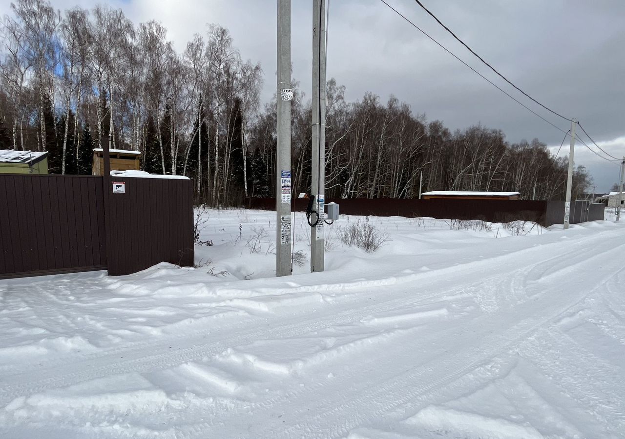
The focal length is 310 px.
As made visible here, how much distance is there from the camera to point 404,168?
40.9 meters

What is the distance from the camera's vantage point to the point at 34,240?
532 cm

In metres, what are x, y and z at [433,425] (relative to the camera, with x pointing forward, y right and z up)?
(2.18, 0.84, -1.43)

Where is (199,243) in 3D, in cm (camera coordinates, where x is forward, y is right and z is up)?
(850, -306, -64)

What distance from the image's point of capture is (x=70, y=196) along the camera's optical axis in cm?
550

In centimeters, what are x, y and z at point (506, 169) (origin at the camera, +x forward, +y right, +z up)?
(4909, 3024, 774)

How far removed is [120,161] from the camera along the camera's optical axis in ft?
57.9

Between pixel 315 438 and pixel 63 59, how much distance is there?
28.7 m

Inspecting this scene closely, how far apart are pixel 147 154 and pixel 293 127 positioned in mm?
14845

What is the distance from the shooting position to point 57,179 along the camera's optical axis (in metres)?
5.40

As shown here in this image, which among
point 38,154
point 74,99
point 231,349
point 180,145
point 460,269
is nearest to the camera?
point 231,349

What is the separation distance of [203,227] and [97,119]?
1621 centimetres

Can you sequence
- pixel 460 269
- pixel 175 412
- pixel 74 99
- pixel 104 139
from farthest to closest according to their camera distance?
pixel 74 99, pixel 460 269, pixel 104 139, pixel 175 412

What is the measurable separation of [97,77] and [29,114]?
5.80 m

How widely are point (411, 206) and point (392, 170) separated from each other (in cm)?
1325

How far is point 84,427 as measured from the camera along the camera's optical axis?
211 cm

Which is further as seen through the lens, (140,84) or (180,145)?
(180,145)

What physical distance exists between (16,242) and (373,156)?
34.7 metres

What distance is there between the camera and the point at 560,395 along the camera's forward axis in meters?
2.51

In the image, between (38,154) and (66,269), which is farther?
(38,154)

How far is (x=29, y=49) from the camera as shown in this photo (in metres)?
20.8

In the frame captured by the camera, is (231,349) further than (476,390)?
Yes

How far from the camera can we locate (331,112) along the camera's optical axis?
31109mm
